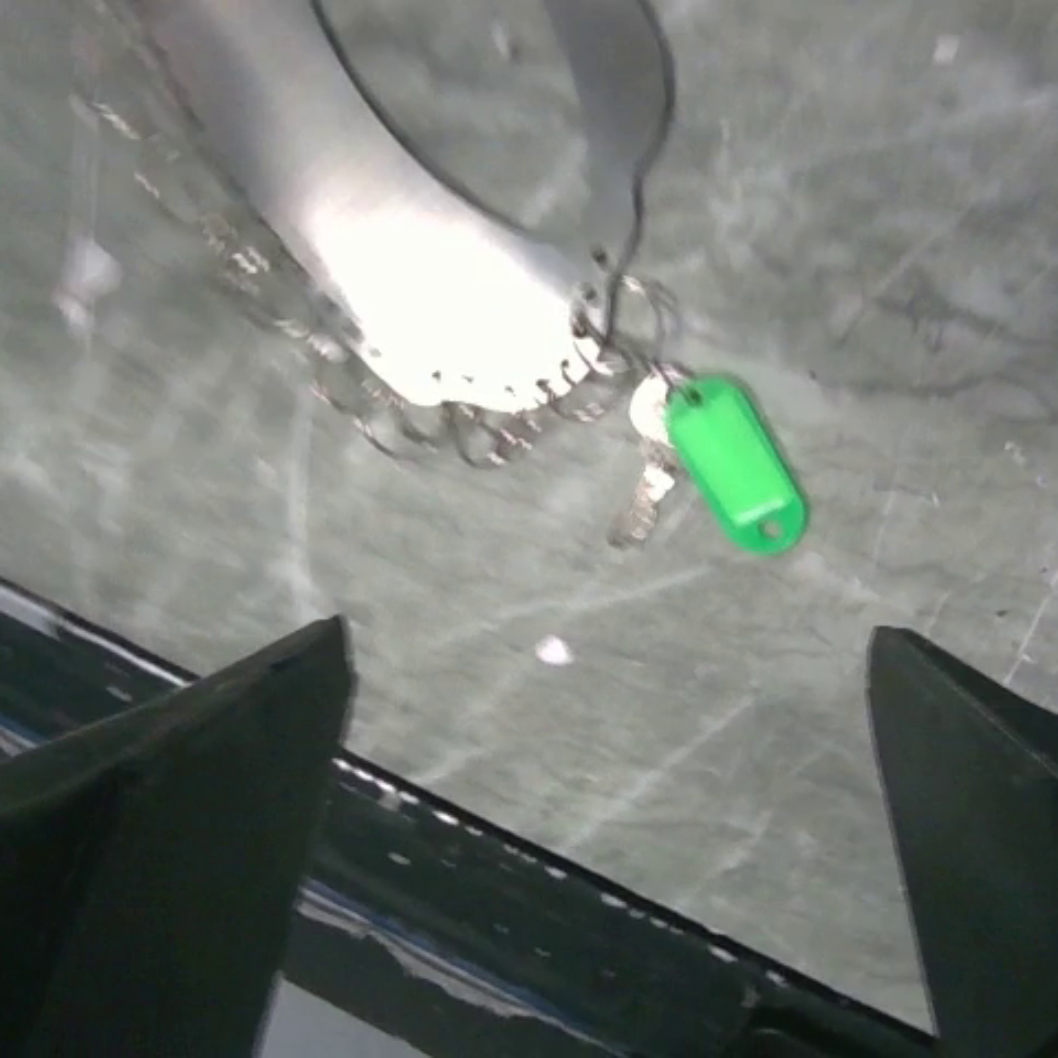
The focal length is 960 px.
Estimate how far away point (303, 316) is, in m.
0.264
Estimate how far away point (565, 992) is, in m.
0.329
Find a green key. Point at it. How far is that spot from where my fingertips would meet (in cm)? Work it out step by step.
Where the fingertips would meet: pixel (612, 645), depth ≈ 14.9 cm
Green key: pixel (719, 439), depth ≈ 23.5 cm
Forward = object depth − fingertip depth = 23.5 − 14.9 = 8.6 cm
Right of the fingertips ≈ 2.3 cm
Down from the fingertips ≈ -3.9 cm
Total distance = √(forward² + right² + down²) = √(8.6² + 2.3² + (-3.9)²) = 9.7 cm
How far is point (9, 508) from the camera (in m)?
0.327
